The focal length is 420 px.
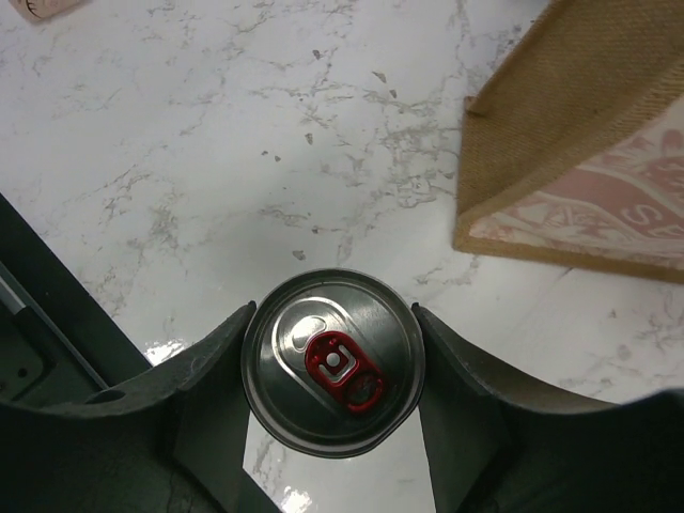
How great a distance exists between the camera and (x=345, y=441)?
0.369 ft

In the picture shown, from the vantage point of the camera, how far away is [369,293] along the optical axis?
12.3 cm

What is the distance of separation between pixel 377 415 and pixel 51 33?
43.5 cm

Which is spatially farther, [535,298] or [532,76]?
[535,298]

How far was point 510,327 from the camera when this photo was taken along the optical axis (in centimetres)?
34.5

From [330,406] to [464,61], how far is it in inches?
15.01

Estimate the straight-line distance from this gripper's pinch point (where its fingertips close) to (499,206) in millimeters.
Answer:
189

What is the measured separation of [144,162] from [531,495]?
0.362m

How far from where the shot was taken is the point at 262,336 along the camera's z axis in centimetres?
11.9

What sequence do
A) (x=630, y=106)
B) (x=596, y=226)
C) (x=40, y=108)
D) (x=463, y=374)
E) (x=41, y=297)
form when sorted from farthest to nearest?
1. (x=40, y=108)
2. (x=41, y=297)
3. (x=596, y=226)
4. (x=630, y=106)
5. (x=463, y=374)

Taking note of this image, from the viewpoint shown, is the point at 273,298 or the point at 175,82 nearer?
the point at 273,298

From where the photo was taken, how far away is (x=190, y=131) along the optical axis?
0.356 metres

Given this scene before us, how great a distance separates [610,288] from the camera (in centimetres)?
36.0

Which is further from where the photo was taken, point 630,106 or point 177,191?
point 177,191

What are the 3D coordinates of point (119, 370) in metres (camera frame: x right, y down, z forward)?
(-0.167, 0.085, 0.313)

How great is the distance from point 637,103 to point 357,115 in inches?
9.41

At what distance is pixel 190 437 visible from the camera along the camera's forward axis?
0.254 feet

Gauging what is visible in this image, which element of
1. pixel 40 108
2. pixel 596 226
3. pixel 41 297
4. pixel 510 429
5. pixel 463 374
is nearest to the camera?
pixel 510 429

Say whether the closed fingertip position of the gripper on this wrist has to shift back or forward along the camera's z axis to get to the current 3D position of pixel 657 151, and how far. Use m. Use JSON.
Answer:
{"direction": "forward", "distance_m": 0.041}

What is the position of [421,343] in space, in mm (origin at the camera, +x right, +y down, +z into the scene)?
(23, 25, 120)

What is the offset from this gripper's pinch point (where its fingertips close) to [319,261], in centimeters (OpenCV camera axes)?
(-1.5, -1.8, 19.3)

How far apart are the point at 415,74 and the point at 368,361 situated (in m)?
0.343

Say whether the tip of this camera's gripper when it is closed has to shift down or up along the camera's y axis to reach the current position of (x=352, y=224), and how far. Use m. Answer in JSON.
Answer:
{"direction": "up", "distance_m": 0.048}

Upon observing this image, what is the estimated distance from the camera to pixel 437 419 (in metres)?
0.108

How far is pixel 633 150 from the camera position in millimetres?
195

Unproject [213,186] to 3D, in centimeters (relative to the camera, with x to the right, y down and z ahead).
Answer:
(-10.6, -5.9, 34.7)

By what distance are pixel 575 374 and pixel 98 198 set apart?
0.416m
